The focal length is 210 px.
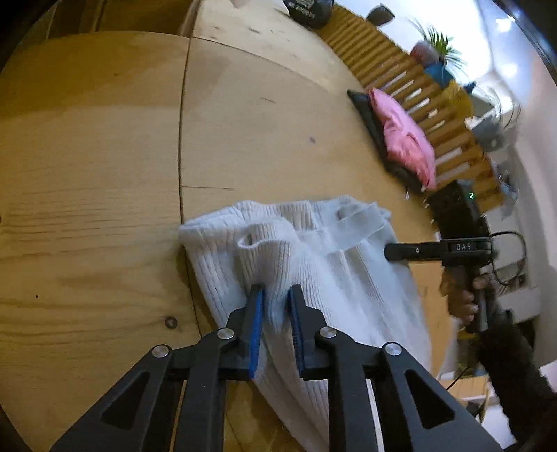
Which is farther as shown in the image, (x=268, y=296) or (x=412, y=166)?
(x=412, y=166)

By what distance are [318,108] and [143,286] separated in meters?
0.357

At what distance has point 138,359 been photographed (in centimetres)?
9.0

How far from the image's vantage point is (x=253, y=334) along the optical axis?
78 millimetres

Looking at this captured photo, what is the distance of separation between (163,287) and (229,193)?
8.7cm

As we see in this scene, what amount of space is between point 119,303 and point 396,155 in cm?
47.8

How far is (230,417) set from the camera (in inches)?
4.18

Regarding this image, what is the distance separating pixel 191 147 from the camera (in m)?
0.154

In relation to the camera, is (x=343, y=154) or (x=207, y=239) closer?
(x=207, y=239)

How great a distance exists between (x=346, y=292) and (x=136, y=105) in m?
0.239

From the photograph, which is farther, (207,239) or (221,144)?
(221,144)

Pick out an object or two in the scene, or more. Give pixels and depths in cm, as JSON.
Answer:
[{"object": "white ribbed garment", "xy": [313, 271], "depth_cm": 13.4}]

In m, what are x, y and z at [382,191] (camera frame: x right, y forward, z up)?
(0.195, 0.351, 0.083)

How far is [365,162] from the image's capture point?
34.6 centimetres

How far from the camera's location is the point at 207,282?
11.8 centimetres

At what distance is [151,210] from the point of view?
123 mm

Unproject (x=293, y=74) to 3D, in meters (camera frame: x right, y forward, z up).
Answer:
(0.034, 0.320, 0.311)

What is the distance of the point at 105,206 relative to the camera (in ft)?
0.341
